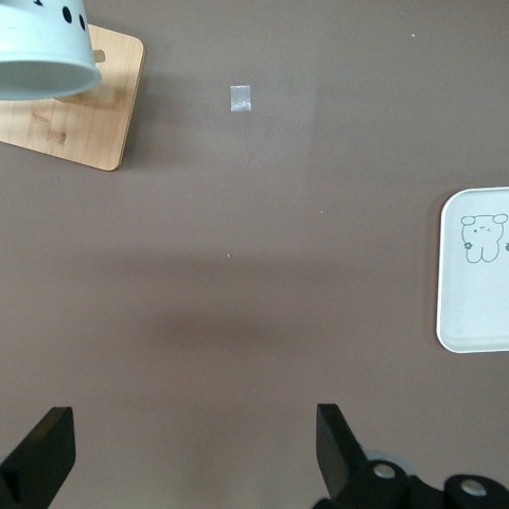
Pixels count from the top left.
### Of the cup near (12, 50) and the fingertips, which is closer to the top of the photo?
The cup near (12, 50)

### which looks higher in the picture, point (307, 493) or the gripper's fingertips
The gripper's fingertips

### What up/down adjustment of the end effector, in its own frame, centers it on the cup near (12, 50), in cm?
17.1 cm up

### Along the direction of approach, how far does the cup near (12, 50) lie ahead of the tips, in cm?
7.4 cm

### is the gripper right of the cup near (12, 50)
Yes

